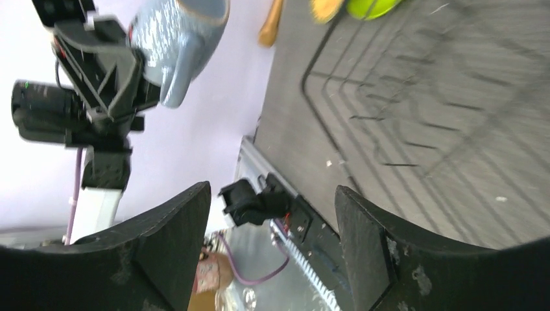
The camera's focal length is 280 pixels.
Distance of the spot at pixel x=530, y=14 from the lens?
0.272 metres.
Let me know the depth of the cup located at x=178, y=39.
I'd estimate 0.207 metres.
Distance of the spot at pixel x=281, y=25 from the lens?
I'd say 0.697 metres.
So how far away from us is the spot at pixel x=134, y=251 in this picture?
Estimated at 0.070 metres.
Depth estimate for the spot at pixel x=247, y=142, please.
Somewhere near 0.863 metres.
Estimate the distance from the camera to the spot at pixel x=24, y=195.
Somewhere near 0.644 metres.
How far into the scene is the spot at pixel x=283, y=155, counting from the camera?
Roughly 0.678 metres.
